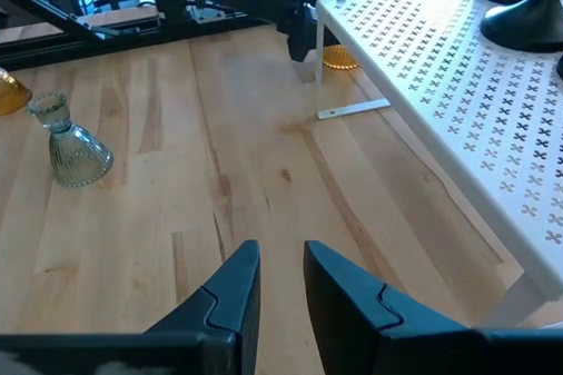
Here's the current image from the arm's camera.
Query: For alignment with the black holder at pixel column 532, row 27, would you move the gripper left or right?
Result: With the gripper as reference, the black holder at pixel column 532, row 27 sits to the right.
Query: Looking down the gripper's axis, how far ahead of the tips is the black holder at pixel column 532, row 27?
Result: Along the gripper's pointing direction, the black holder at pixel column 532, row 27 lies ahead of the fingertips by 20 centimetres.
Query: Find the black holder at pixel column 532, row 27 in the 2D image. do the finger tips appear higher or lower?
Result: The finger tips are lower in the 2D image.
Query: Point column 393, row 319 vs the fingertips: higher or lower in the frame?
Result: In the frame, point column 393, row 319 appears lower than the fingertips.
